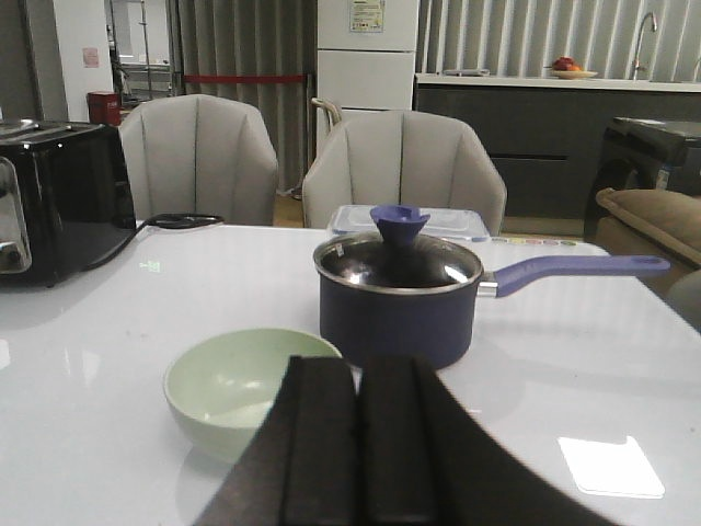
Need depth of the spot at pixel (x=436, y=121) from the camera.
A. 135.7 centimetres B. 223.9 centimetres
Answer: A
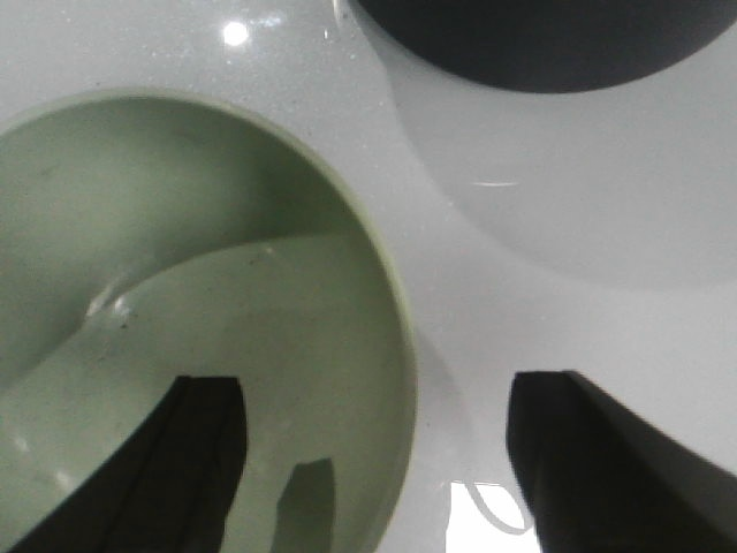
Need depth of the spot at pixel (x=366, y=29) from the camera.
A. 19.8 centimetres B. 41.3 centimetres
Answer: A
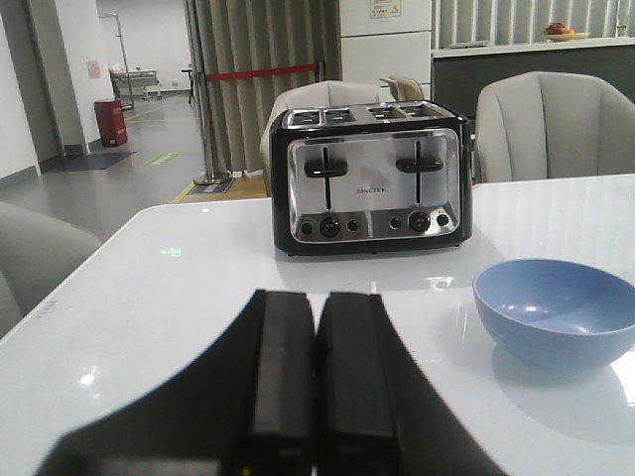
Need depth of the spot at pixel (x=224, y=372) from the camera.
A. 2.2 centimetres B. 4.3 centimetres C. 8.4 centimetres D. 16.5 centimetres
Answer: C
